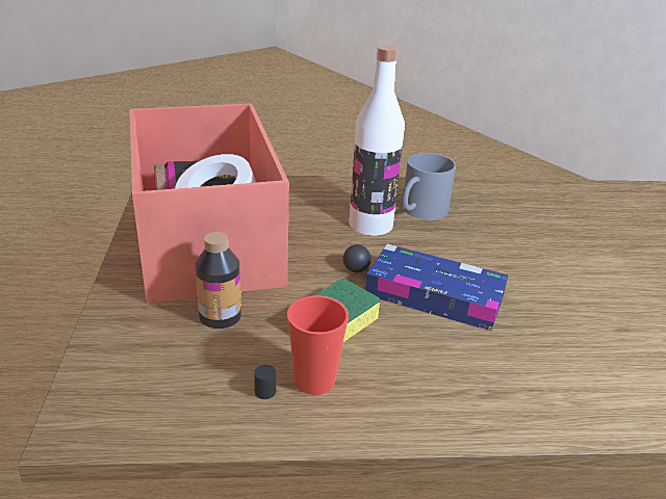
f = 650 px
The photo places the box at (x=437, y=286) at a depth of 904mm.
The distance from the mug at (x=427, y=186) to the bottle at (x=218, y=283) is 443mm.
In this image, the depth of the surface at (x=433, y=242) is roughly 1076mm.
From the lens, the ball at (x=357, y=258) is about 964mm away.
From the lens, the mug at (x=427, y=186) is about 1107mm away.
